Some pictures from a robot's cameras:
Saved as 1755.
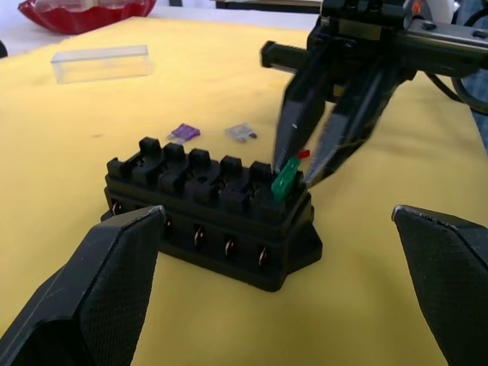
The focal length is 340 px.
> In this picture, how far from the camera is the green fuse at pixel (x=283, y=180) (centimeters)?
13.0 cm
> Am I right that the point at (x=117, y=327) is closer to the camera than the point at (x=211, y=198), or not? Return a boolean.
true
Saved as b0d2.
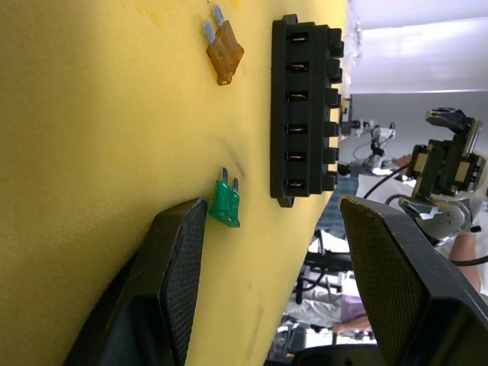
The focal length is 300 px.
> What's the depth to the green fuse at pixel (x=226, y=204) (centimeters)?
11.0 cm
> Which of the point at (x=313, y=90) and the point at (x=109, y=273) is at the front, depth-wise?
the point at (x=109, y=273)
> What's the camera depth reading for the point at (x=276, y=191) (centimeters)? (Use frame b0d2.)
17.0 cm
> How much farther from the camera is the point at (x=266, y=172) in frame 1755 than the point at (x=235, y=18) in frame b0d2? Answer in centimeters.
2.7 cm
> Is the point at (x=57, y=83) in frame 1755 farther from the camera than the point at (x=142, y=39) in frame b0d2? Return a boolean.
true
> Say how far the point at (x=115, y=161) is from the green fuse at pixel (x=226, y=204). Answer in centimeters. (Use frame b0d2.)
5.1 cm
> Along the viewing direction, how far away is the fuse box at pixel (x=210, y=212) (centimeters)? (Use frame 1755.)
13.4 cm
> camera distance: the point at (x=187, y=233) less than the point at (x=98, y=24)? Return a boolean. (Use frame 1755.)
true
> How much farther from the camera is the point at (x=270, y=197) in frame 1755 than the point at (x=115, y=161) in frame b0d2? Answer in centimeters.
6.3 cm
